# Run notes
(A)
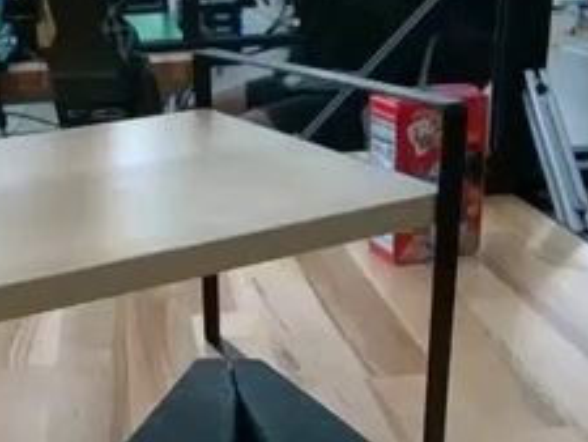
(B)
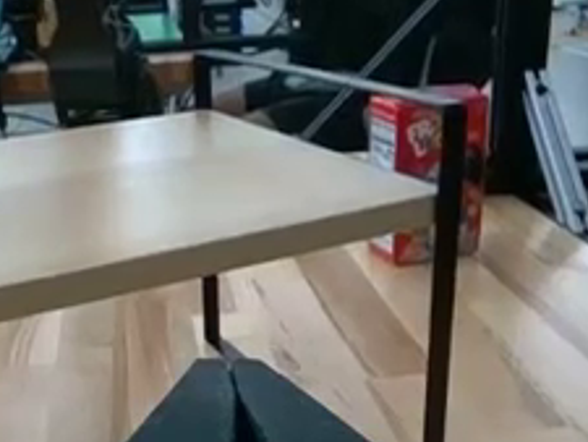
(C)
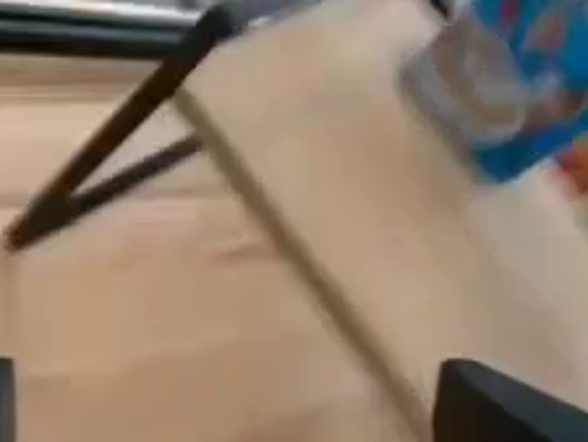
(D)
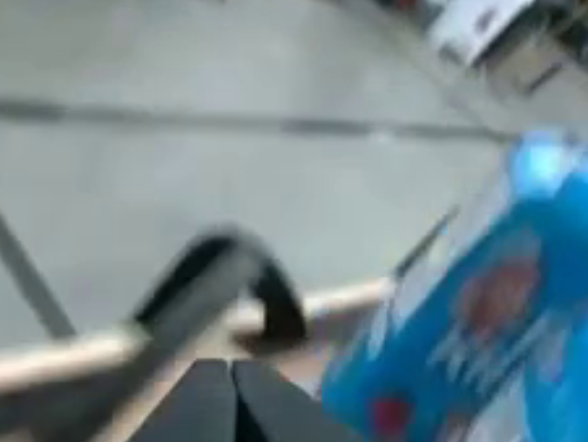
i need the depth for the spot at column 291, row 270 About 253.1cm from the camera.
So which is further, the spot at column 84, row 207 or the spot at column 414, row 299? That would be the spot at column 84, row 207.
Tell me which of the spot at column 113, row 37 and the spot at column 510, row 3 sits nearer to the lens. The spot at column 113, row 37.
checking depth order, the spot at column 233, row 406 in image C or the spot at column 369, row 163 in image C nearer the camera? Pretty sure it's the spot at column 369, row 163 in image C.
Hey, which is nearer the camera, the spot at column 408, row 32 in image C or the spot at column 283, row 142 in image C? That would be the spot at column 283, row 142 in image C.
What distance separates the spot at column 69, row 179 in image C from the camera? I'd say 36.9cm.
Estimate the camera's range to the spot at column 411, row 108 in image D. That's 447.2cm.
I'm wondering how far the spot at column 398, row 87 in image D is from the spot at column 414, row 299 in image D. It comes to 447.9cm.
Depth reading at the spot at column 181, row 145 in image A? About 41.3cm from the camera.
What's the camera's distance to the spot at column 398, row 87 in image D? Maybe 459.9cm.
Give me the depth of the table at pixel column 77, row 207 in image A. Approximately 31.8cm.
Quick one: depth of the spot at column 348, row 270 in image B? The depth is 65.9cm.
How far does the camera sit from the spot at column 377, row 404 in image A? That's 47.5cm.
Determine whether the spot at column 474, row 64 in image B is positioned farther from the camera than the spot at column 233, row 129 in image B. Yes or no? Yes.
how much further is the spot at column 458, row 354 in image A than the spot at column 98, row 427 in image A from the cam Roughly 8.9cm.
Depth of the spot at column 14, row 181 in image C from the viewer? Roughly 42.6cm from the viewpoint.
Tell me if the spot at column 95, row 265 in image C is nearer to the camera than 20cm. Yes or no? No.
